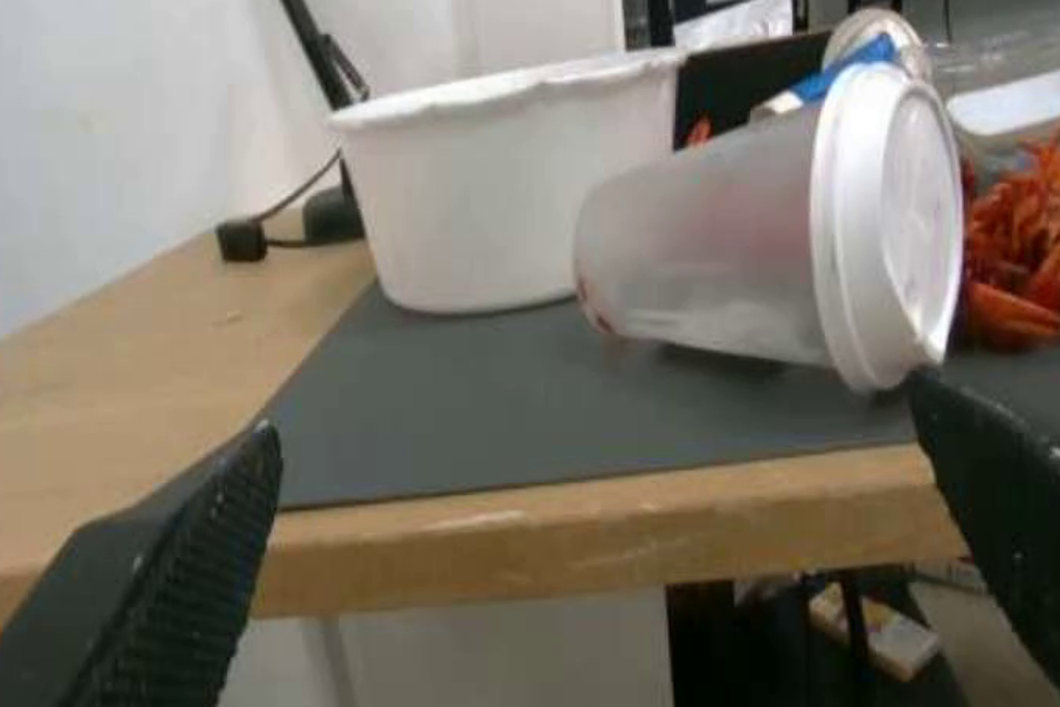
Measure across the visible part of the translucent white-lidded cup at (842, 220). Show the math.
Real size ≈ 13.0 cm
Edges: (632, 171), (961, 248)
Size in pixels = √((961 − 632)² + (248 − 171)²) = 338 px
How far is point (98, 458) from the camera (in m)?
0.357
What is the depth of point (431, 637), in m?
1.064
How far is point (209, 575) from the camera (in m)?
0.095
